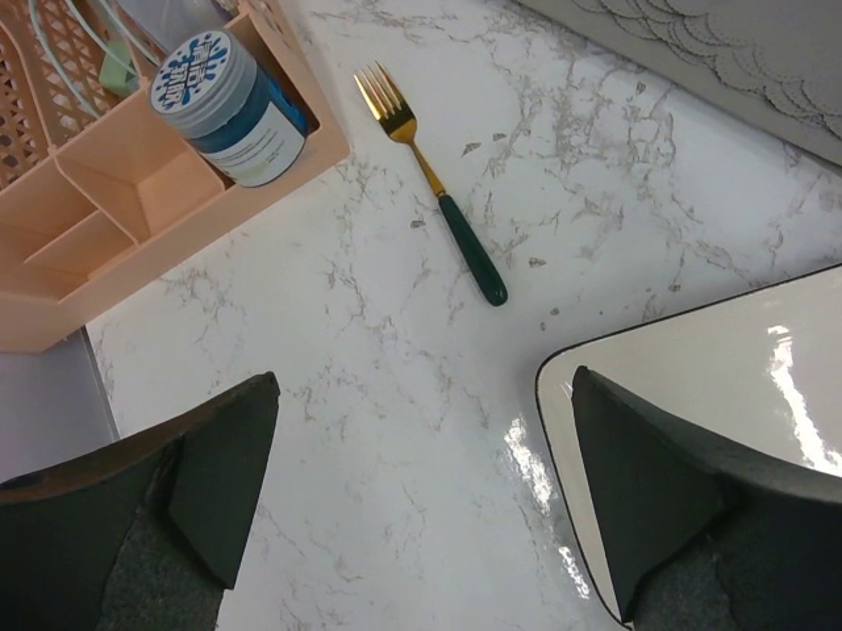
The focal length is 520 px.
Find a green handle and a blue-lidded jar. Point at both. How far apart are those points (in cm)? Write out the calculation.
Green handle: at (483, 270), depth ≈ 32.6 cm
Blue-lidded jar: at (212, 91), depth ≈ 27.4 cm
Difference in the image plane ≈ 17.6 cm
Depth difference = 32.6 - 27.4 = 5.2 cm
Straight-line distance = √(difference in the image plane² + depth difference²) = √(17.6² + 5.2²) = 18.4 cm
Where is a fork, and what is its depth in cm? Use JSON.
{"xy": [387, 104], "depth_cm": 36.4}
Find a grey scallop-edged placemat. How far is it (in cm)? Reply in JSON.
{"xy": [758, 58], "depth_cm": 29.6}
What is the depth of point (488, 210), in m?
0.34
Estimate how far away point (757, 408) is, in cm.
28.5
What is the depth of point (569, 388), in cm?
28.8
